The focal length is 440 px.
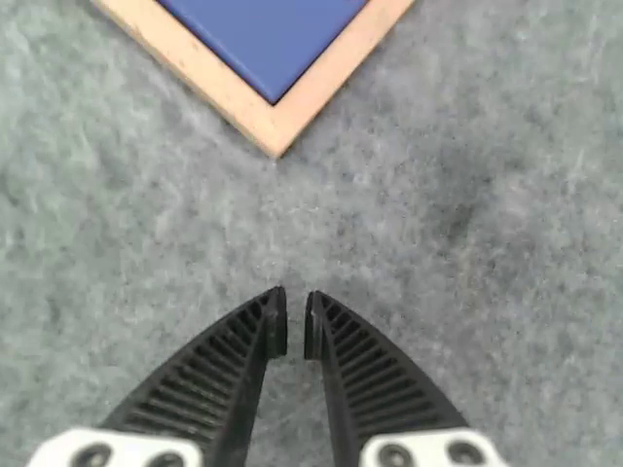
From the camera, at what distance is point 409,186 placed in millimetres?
147

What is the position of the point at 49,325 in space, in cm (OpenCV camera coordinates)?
(-7.1, 2.7, 12.2)

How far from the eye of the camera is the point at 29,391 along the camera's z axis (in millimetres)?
121

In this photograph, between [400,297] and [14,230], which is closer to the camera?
[14,230]

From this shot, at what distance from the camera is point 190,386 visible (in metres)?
0.09

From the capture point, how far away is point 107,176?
0.415 ft

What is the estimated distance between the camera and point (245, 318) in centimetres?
11.3

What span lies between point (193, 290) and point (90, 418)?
0.04m

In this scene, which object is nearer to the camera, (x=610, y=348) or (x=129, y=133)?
(x=129, y=133)

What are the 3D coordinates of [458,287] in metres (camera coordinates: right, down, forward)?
(0.051, 0.020, 0.148)

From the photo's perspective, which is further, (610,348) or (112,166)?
(610,348)

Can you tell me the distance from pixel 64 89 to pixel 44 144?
0.055ft

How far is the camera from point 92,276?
125 mm

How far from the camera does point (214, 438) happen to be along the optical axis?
78 mm

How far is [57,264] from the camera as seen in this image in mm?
123

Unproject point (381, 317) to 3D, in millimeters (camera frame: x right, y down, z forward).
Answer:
(24, 29, 142)

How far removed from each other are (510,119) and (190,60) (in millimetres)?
109

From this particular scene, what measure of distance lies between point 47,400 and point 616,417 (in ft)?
0.62

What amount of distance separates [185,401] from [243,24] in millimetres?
101

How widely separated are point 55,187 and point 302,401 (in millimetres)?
95

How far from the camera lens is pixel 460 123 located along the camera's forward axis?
5.98 inches
